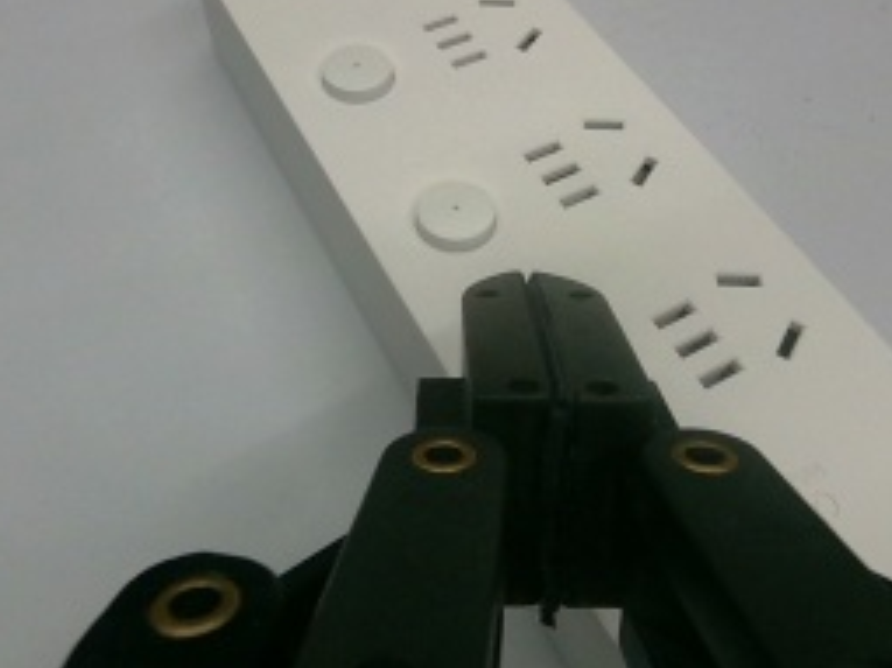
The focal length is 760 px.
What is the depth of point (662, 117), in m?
0.155
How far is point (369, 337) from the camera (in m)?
0.164
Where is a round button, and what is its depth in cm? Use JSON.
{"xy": [456, 215], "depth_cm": 13.9}
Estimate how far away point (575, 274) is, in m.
0.135
